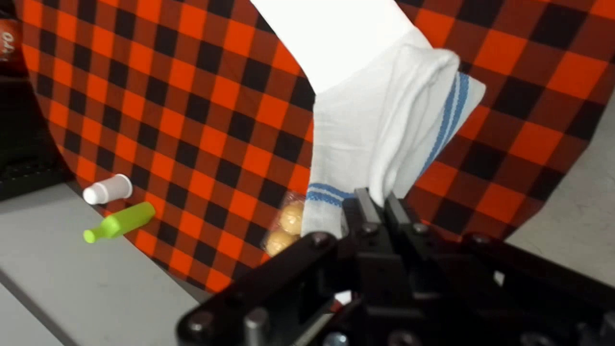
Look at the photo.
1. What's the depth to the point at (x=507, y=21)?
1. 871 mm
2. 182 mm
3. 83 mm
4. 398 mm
4
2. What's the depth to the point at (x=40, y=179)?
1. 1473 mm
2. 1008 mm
1
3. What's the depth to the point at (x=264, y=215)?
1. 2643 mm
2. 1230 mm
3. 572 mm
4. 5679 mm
3
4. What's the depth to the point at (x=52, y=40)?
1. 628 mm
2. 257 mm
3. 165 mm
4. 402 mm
1
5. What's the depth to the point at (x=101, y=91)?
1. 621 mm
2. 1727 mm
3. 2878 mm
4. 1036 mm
1
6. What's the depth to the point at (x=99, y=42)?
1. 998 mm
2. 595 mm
2
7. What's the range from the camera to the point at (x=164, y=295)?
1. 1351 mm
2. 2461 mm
1
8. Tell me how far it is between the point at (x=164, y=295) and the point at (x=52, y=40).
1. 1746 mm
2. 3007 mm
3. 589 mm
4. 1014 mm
4
